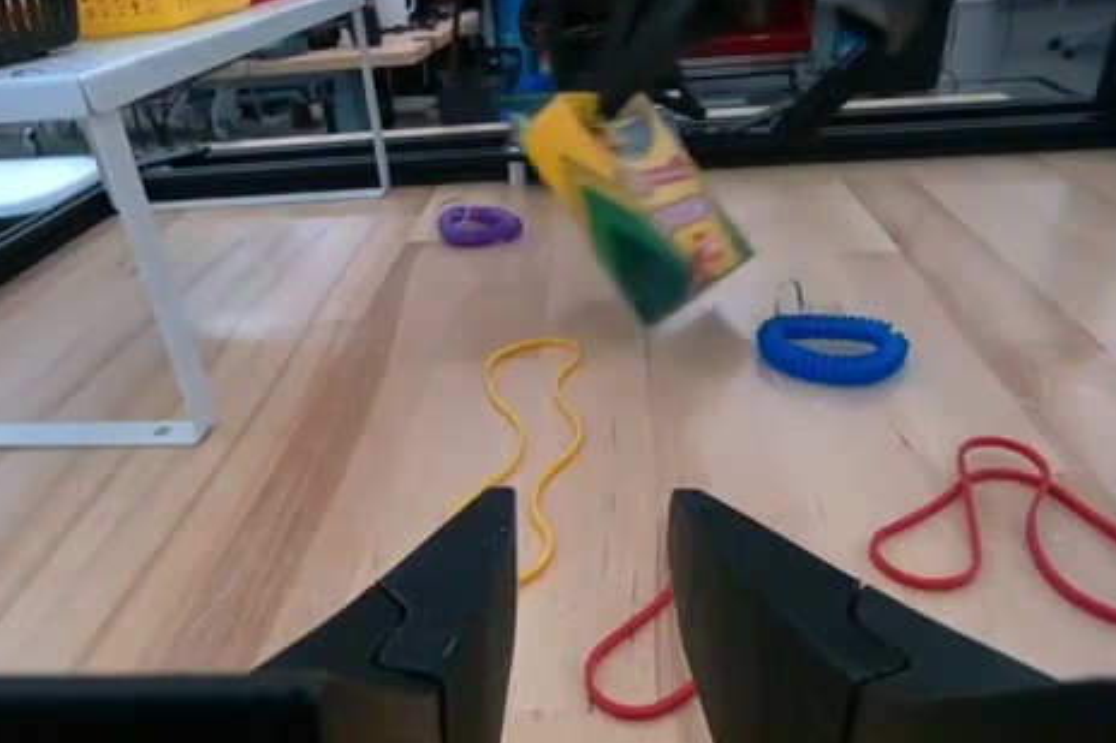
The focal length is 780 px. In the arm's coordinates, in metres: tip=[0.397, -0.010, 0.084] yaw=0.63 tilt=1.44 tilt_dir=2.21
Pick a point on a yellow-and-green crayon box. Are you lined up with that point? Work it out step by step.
Yellow-and-green crayon box: pixel (636, 195)
Spot straight below the gripper: below the image
Error right in the image ≈ 0.034 m
Error up in the image ≈ 0.230 m
Image right, in the arm's axes = (cos(yaw), sin(yaw)) = (cos(0.63), sin(0.63)) = (0.808, 0.589)
Image up, in the arm's axes = (-sin(yaw), cos(yaw)) = (-0.589, 0.808)
Move = error right × image right + error up × image up = 0.034 × (0.808, 0.589) + 0.230 × (-0.589, 0.808) = (-0.108, 0.206) m
Target = tip + move = (0.397, -0.010) + (-0.108, 0.206) = (0.289, 0.196) m
Distance to move = √((-0.108)² + 0.206²) = 0.233 m
Lined up (within 0.02 m)? 0.233 ≥ 0.02, so no
